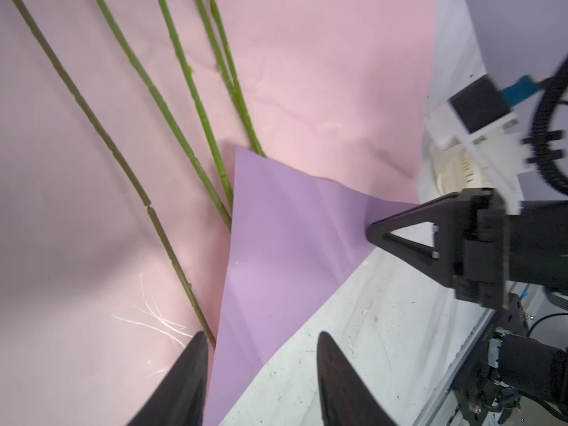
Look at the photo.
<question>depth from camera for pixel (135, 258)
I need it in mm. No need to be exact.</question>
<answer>around 154 millimetres</answer>
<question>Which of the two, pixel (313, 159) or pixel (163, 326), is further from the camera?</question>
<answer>pixel (313, 159)</answer>
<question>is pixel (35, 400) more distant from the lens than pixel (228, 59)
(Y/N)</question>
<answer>N</answer>
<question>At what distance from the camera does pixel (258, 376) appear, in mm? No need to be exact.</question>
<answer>around 195 millimetres</answer>
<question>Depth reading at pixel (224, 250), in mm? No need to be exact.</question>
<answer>around 185 millimetres</answer>
